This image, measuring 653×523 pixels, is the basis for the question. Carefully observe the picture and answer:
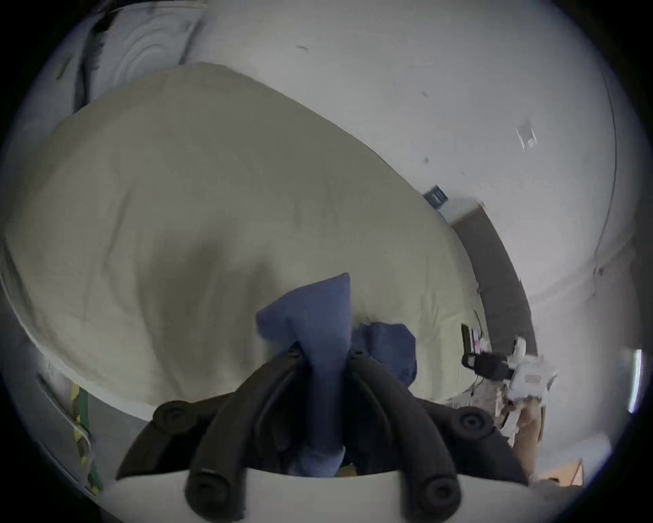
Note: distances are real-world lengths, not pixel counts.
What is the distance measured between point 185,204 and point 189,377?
24.7cm

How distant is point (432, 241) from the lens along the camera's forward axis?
80.3 centimetres

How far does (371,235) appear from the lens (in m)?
0.50

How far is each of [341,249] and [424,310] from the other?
32.6cm

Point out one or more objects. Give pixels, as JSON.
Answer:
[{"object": "blue cloth", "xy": [318, 319]}]

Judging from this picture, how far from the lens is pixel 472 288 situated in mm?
901

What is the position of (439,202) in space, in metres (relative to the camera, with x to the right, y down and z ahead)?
(0.863, -0.460, 1.273)

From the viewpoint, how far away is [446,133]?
83.9cm

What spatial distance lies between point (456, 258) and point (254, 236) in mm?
1107

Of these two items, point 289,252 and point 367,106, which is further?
point 367,106

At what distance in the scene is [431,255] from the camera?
720 mm

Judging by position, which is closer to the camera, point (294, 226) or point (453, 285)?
point (294, 226)

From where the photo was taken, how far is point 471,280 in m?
0.94

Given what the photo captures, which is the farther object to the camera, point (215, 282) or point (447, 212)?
point (447, 212)

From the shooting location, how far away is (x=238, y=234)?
0.28 metres

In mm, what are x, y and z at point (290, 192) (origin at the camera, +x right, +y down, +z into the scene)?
(-77, -150, 391)

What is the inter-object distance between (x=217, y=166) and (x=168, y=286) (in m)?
0.24

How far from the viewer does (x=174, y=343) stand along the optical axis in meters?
0.17
